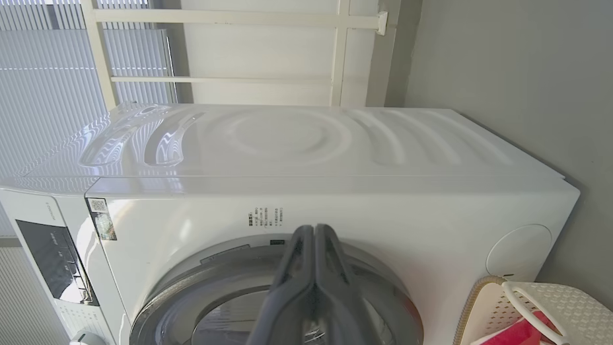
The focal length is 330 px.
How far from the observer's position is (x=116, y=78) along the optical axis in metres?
0.939

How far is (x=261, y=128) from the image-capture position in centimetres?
59.5

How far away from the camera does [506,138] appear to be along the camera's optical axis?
0.588 meters

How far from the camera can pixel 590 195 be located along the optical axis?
0.428 meters

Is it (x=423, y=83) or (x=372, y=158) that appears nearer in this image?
(x=372, y=158)

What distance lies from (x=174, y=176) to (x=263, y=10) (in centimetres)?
72.9

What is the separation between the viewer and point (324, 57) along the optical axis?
1.026m

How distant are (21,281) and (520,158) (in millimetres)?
1875

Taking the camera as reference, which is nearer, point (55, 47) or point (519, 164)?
point (519, 164)

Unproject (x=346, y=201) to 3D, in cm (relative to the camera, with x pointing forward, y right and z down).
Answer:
(40.8, 5.1, 3.7)

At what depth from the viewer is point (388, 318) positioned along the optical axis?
0.464 meters

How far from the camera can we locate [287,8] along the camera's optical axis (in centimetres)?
97.9

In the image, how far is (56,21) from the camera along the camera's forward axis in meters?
0.981

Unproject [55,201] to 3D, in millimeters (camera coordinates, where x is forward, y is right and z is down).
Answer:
(399, -317, 37)

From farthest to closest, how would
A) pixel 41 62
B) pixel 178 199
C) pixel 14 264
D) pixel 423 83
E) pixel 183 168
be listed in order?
pixel 14 264 → pixel 41 62 → pixel 423 83 → pixel 183 168 → pixel 178 199

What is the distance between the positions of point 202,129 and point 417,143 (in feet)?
1.237

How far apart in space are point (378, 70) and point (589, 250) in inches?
29.34

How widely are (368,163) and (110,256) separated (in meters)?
0.386

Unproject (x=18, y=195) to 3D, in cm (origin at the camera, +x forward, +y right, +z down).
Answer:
(40.2, -37.1, 3.0)

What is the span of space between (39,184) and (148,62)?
2.302 ft

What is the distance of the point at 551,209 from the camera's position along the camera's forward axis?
43.6 cm

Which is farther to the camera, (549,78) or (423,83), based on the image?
(423,83)

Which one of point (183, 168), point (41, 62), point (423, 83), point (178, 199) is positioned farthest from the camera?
point (41, 62)
